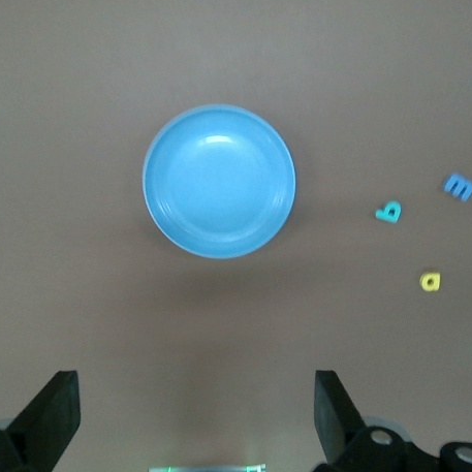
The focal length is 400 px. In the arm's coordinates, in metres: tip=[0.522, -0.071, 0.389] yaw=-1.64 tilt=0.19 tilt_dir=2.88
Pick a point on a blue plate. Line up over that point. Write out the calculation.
Blue plate: pixel (220, 181)
Spot straight below the gripper: (225, 195)
Offset right in the image ≈ -0.007 m
Offset up in the image ≈ 0.020 m
Image right, in the arm's axes = (cos(yaw), sin(yaw)) = (cos(-1.64), sin(-1.64)) = (-0.069, -0.998)
Image up, in the arm's axes = (-sin(yaw), cos(yaw)) = (0.998, -0.069)
Move = offset right * image right + offset up * image up = -0.007 * (-0.069, -0.998) + 0.020 * (0.998, -0.069) = (0.020, 0.006) m
New position = tip + move = (0.522, -0.071) + (0.020, 0.006) = (0.542, -0.065) m
Length of the move = sqrt(0.020^2 + 0.006^2) = 0.021 m
Lined up to begin with (within 0.02 m)? 0.021 >= 0.02, so no
